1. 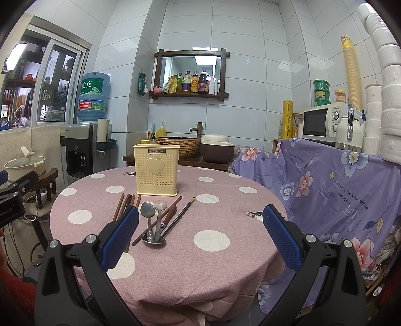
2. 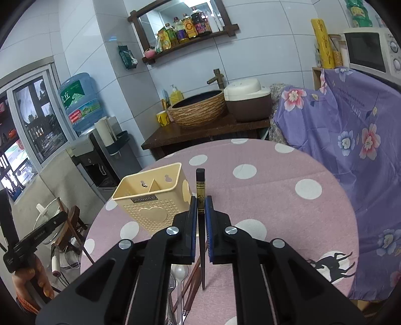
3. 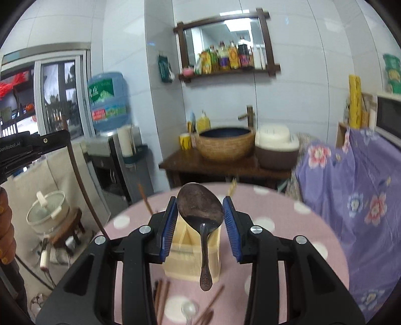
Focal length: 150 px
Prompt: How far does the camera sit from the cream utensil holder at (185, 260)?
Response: 24.3cm

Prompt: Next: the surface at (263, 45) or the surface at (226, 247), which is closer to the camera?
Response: the surface at (226, 247)

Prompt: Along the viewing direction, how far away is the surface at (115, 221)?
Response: 50.4cm

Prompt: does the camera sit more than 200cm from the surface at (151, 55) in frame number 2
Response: no

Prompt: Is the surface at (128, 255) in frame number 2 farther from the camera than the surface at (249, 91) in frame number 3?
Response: no

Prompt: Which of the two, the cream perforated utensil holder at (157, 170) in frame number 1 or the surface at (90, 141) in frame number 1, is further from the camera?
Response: the surface at (90, 141) in frame number 1

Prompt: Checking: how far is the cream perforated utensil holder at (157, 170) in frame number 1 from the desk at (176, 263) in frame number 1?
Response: 29.9cm

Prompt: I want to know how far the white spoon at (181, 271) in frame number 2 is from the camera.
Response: 25.0cm

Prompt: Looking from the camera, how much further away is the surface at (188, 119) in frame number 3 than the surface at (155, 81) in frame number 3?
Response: 39.3cm

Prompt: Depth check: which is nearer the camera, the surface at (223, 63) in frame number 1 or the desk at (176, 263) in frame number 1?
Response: the desk at (176, 263) in frame number 1

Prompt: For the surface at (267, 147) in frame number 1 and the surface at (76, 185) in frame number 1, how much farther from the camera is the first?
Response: 101.5cm

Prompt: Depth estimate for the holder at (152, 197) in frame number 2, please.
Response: 24.4cm

